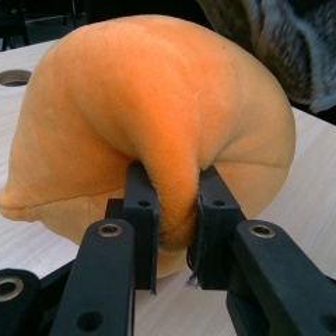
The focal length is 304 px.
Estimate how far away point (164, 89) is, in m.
0.076
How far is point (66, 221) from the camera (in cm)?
11.4
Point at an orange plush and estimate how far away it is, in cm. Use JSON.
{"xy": [154, 118], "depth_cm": 7.6}
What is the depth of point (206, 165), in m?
0.088
